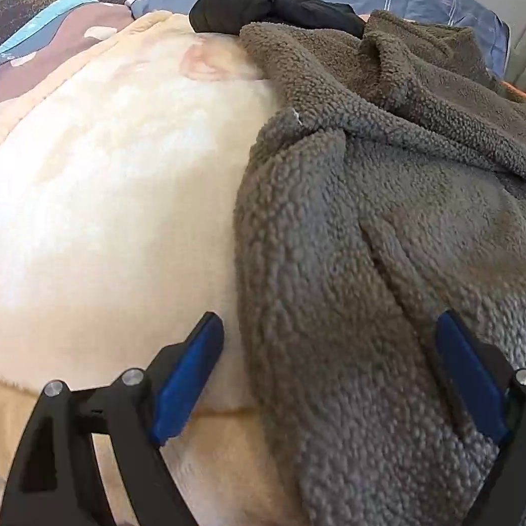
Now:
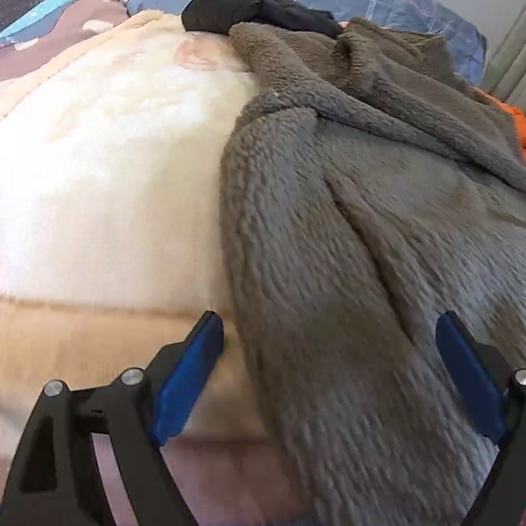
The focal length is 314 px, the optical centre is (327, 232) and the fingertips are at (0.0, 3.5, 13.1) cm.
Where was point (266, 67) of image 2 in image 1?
[282, 77]
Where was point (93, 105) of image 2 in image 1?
[89, 133]
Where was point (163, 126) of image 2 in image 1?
[165, 159]
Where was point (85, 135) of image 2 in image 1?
[78, 176]
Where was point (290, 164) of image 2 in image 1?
[318, 211]
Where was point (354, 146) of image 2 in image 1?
[390, 171]
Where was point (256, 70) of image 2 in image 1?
[272, 78]
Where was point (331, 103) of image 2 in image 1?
[362, 122]
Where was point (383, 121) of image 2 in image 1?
[420, 137]
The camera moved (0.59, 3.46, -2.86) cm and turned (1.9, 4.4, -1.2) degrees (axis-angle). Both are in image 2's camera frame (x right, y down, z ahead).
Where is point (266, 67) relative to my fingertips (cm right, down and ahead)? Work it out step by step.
In image 1: (282, 77)
Lens distortion: too large to triangulate
Estimated depth ≈ 25.9 cm
Right of the camera ≈ -5.8 cm
Down from the camera ≈ -15.4 cm
Offset = (right, down, depth) − fingertips = (-5.8, -15.4, 25.9) − (0.0, 3.5, 13.1) = (-5.8, -18.9, 12.8) cm
Is that point where the fingertips would close? no
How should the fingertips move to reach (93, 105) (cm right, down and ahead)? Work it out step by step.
In image 1: (89, 133)
Lens distortion: too large to triangulate
Estimated depth ≈ 19.3 cm
Right of the camera ≈ -19.9 cm
Down from the camera ≈ -10.7 cm
Offset = (right, down, depth) − fingertips = (-19.9, -10.7, 19.3) − (0.0, 3.5, 13.1) = (-19.9, -14.2, 6.2) cm
Is that point where the fingertips would close? no
